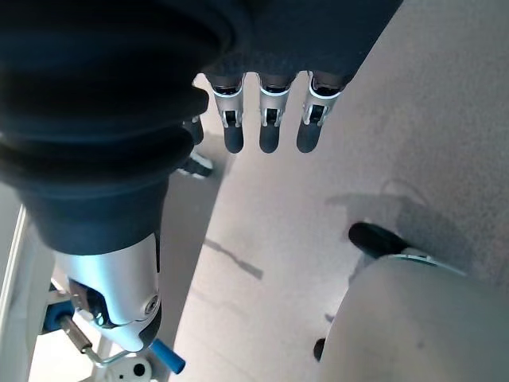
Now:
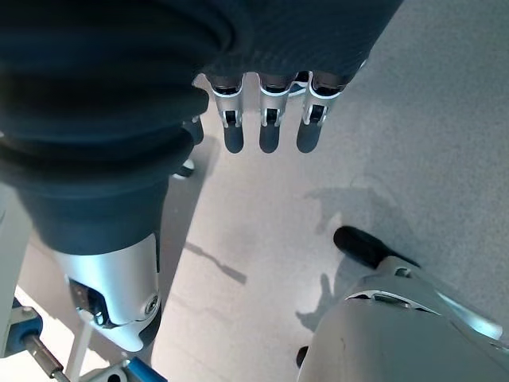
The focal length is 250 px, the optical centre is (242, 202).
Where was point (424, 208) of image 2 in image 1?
[443, 203]
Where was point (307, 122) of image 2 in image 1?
on the gripper
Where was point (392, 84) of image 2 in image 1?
[408, 78]
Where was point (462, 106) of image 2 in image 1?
[481, 97]
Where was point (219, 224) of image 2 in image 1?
[237, 220]
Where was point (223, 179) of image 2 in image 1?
[241, 177]
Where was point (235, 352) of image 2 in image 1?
[252, 346]
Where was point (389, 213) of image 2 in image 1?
[406, 208]
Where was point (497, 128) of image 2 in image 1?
out of view
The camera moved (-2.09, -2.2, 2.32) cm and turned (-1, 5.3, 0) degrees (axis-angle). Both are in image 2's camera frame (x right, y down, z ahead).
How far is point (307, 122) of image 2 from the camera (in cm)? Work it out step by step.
In image 1: it moves with the camera, so can't triangulate
Depth by eye: about 15.9 cm
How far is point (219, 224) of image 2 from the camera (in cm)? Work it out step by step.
In image 1: (237, 220)
Lens distortion: small
With the camera's turn undone = (237, 220) rotated by (1, -5.3, 0) degrees = (214, 216)
Shift in y = 216 - 224 = -8 px, too small to triangulate
Depth by eye: about 78.1 cm
